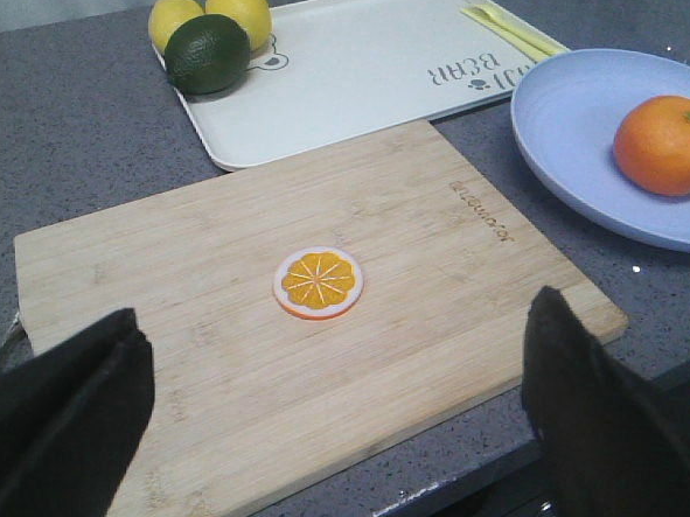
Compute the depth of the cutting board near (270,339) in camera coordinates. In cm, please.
34 cm
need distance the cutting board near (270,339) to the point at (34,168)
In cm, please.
28 cm
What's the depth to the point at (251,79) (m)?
0.56 m
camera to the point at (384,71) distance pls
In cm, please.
57 cm
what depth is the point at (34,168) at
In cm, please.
47 cm
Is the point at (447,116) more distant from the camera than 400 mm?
yes
